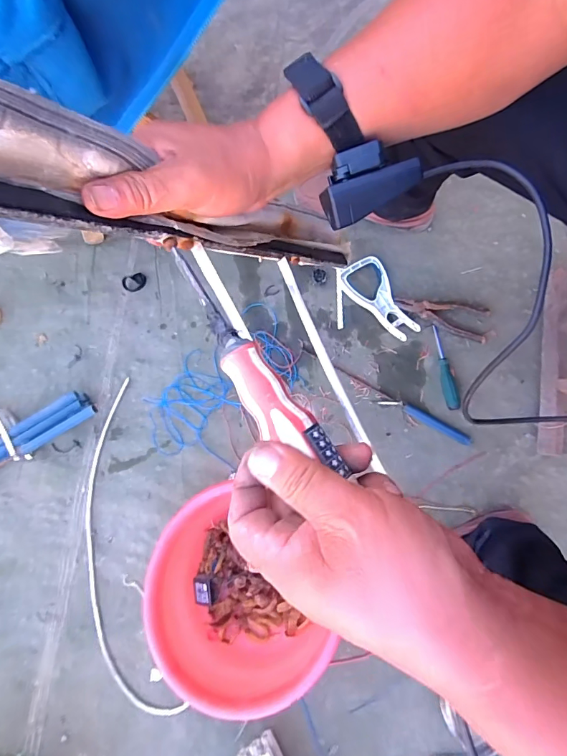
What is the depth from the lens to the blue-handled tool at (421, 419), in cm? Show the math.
Edge pixels: (381, 399), (471, 442)
Real size across the line of sight ≈ 16.9 cm
Size in pixels = √((471 − 381)² + (442 − 399)²) = 100 px
Focal length ≈ 410 px
Distance from the camera = focal length × real size / size in pixels = 410 × 16.9 / 100 = 69.3 cm
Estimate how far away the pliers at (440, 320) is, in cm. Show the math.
Edge pixels: (401, 308), (485, 333)
Real size across the line of sight ≈ 15.1 cm
Size in pixels = √((485 − 401)² + (333 − 308)²) = 88 px
Distance from the camera = focal length × real size / size in pixels = 410 × 15.1 / 88 = 70.4 cm
